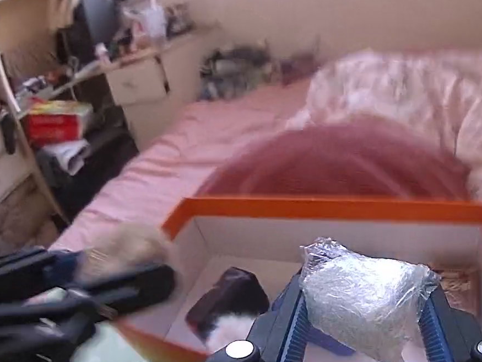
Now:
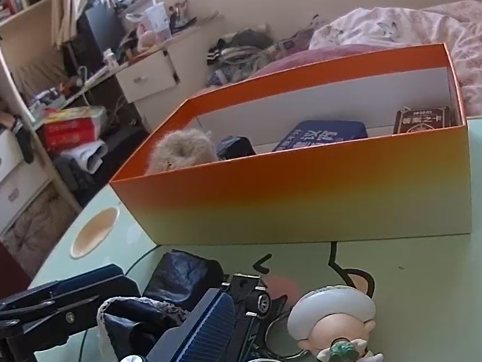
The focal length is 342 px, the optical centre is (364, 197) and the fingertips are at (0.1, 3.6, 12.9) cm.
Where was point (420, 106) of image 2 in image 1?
[447, 261]
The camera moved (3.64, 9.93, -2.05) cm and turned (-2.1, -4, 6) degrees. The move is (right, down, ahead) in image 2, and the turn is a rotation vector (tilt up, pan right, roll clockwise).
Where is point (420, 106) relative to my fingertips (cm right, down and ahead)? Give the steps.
Same point in image 1: (447, 261)
Lens distortion: small
Corrected for the turn = (447, 261) rotated by (2.1, 4, -6) degrees = (478, 239)
Shift in y = 239 - 106 = 133 px
Pixels from centre = 239 - 197 = 42 px
Depth = (focal length × move down - pixels from centre × move ahead) / shift = (342 × 9.93 - 42 × (-2.05)) / 133 = (3396.06 - (-86.1)) / 133 = 3482.16 / 133 = 26.2 cm
Right of the camera ≈ 4.5 cm
Down from the camera ≈ -7.2 cm
From the fingertips = (right, down, depth) - fingertips = (4.5, -7.2, 26.2) - (0.1, 3.6, 12.9) = (4.4, -10.8, 13.3) cm
Between the fingers? no
